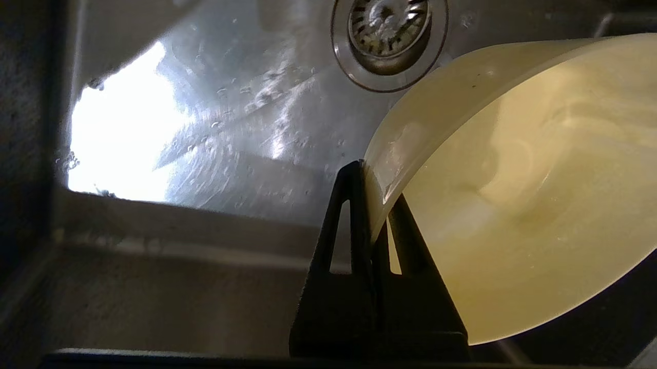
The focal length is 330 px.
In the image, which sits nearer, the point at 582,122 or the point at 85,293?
the point at 582,122

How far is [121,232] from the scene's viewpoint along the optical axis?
0.316 metres

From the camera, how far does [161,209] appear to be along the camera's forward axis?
32.2 centimetres

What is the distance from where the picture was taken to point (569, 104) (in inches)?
5.60

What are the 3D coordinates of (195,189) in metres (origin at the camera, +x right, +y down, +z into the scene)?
(-0.132, -0.001, 0.327)

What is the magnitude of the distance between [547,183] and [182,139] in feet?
0.928

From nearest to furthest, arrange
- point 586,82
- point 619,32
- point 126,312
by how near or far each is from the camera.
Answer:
point 586,82
point 126,312
point 619,32

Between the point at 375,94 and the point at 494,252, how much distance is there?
22.3cm

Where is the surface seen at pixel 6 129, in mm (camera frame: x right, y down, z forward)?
(-198, -38, 202)

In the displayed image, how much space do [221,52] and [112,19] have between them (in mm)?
81

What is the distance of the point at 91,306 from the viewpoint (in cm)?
25.6

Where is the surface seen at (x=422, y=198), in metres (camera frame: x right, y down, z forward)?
(0.045, 0.004, 0.164)

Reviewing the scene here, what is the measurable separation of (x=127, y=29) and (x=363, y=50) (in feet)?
0.657

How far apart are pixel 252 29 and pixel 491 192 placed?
0.234m

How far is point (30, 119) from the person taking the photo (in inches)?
8.82

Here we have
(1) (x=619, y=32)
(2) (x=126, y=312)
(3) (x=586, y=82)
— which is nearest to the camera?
(3) (x=586, y=82)

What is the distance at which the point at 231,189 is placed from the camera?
339 mm

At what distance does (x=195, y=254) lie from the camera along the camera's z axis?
33.2 centimetres

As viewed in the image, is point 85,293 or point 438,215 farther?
point 85,293

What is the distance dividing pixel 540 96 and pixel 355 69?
21.1 cm

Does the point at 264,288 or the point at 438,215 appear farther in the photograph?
the point at 264,288

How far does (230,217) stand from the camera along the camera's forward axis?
1.143 ft

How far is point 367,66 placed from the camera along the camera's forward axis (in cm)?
32.9
